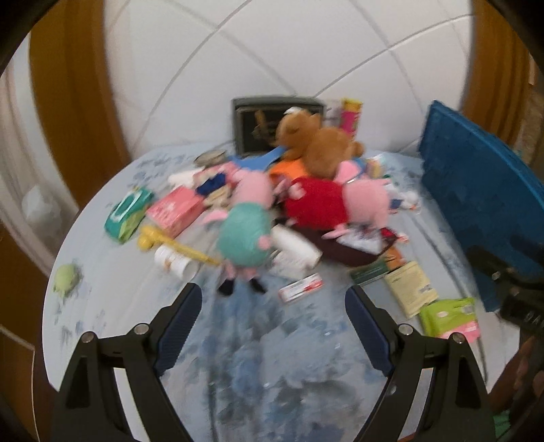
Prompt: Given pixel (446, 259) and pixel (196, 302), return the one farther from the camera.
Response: pixel (446, 259)

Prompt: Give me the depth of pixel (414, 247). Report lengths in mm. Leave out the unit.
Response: 402

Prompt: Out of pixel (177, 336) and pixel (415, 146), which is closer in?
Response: pixel (177, 336)

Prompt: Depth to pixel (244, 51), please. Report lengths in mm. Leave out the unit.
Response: 487

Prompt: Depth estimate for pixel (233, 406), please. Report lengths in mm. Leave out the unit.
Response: 212

